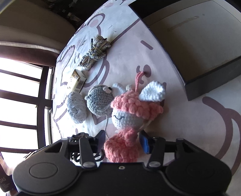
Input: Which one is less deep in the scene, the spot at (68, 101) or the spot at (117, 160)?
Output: The spot at (117, 160) is nearer.
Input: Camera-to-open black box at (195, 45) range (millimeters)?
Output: 129mm from the camera.
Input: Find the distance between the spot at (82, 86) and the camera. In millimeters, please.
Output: Looks like 289mm.
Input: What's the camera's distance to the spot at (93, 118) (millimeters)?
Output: 241mm.
